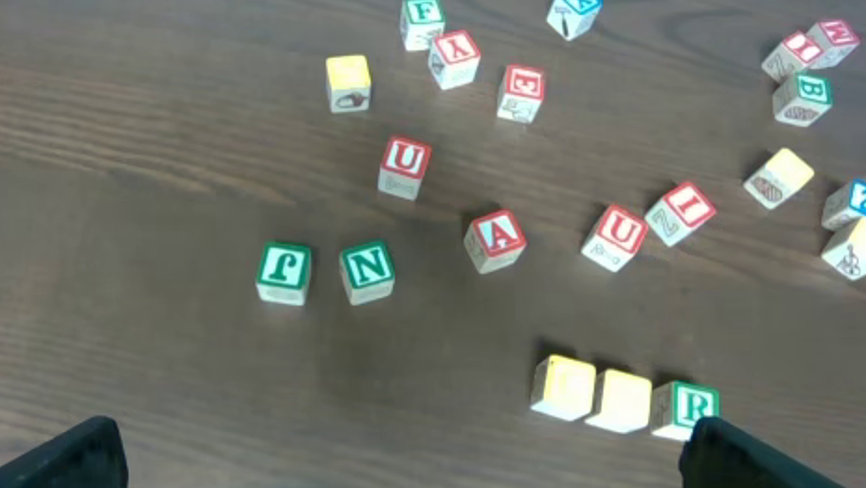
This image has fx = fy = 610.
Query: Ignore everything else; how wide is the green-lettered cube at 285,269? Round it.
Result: approximately 3 centimetres
